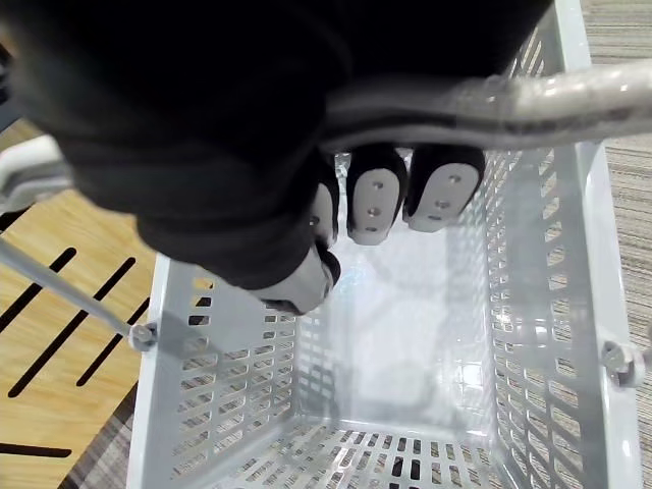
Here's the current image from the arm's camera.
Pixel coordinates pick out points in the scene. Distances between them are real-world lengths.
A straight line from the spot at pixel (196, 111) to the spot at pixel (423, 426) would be 0.35 m long.
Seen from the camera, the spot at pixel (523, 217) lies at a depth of 0.18 m.
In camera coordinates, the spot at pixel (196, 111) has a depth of 0.04 m.
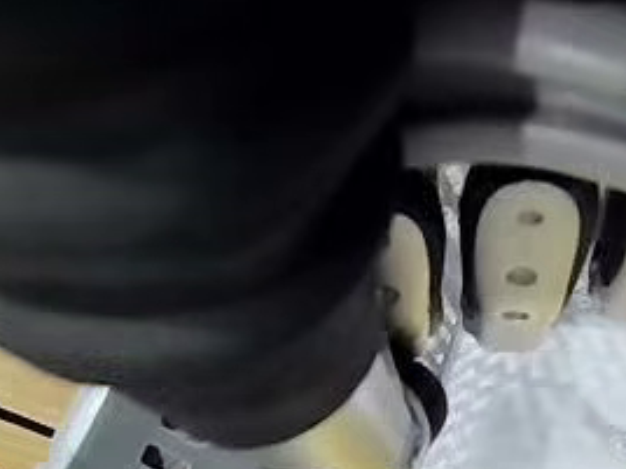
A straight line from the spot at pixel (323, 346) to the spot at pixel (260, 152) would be 0.03 m long.
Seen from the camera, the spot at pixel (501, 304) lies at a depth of 0.11 m.
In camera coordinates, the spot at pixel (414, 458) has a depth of 0.11 m.
